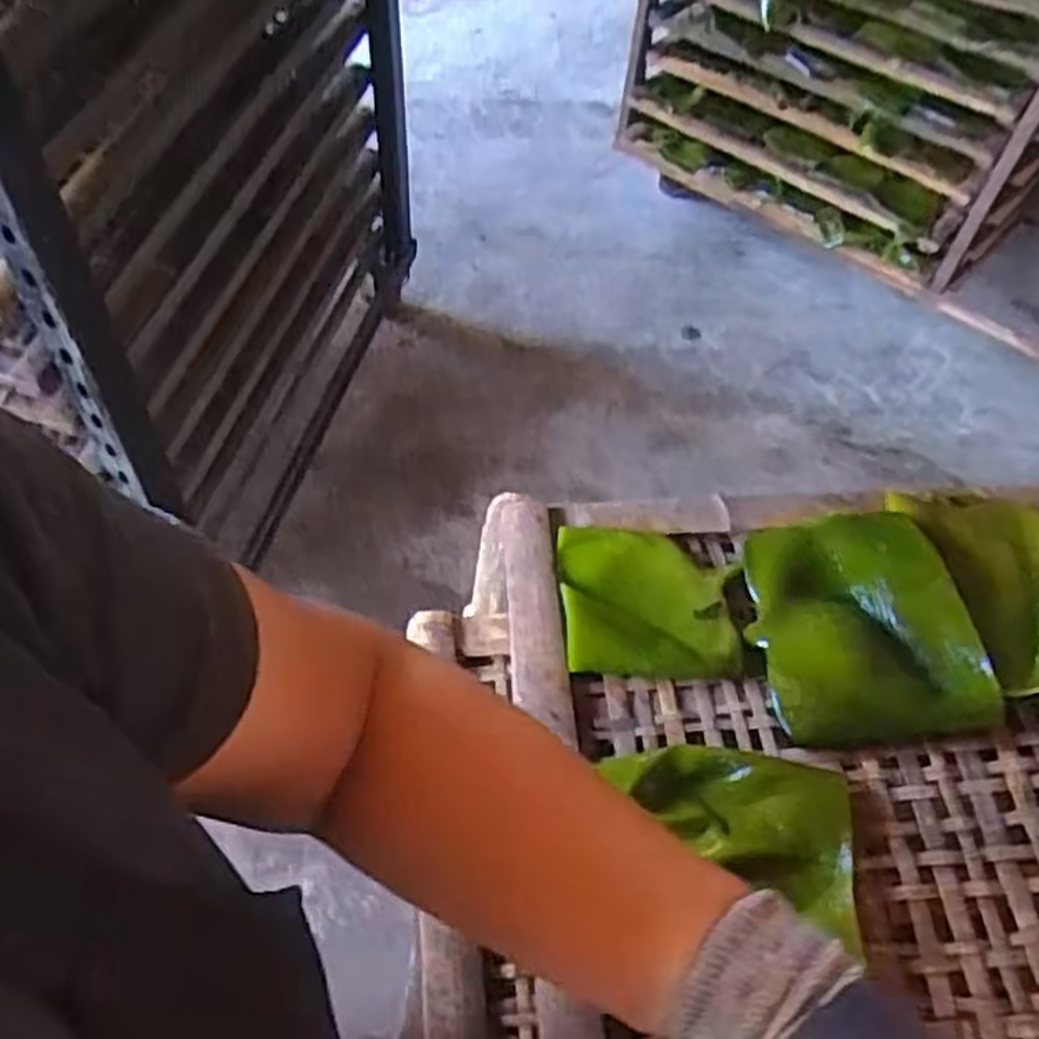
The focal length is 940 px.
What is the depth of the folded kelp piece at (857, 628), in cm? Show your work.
Edges: (745, 635), (980, 637)
Physical size ≈ 15.1 cm
Apparent size = √((980 − 745)² + (637 − 635)²) = 235 px
Distance = focal length × physical size ÷ apparent size = 940 × 15.1 ÷ 235 = 60.4 cm
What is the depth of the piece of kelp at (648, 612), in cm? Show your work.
Edges: (556, 570), (737, 570)
Physical size ≈ 12.1 cm
Apparent size = 737 − 556 = 181 px
Distance = focal length × physical size ÷ apparent size = 940 × 12.1 ÷ 181 = 62.8 cm
